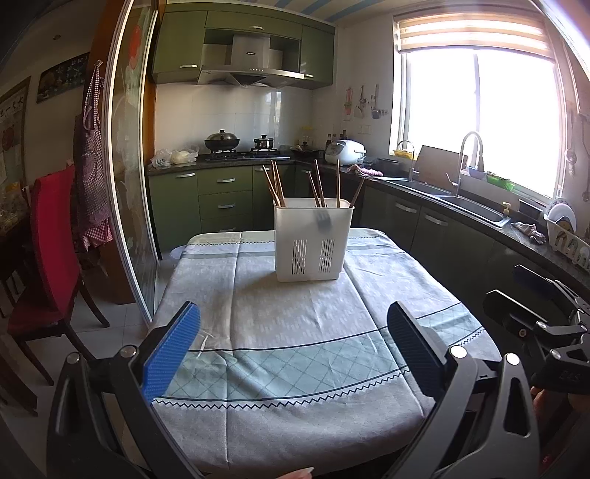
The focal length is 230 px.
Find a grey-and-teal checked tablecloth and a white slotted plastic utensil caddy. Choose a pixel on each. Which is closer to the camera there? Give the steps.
Grey-and-teal checked tablecloth: at (295, 369), depth ≈ 27.1 cm
White slotted plastic utensil caddy: at (312, 240), depth ≈ 41.3 cm
Comparison: 27.1 < 41.3
Answer: grey-and-teal checked tablecloth
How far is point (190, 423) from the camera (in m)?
0.18
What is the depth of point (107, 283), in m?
1.37
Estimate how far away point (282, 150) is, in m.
2.33
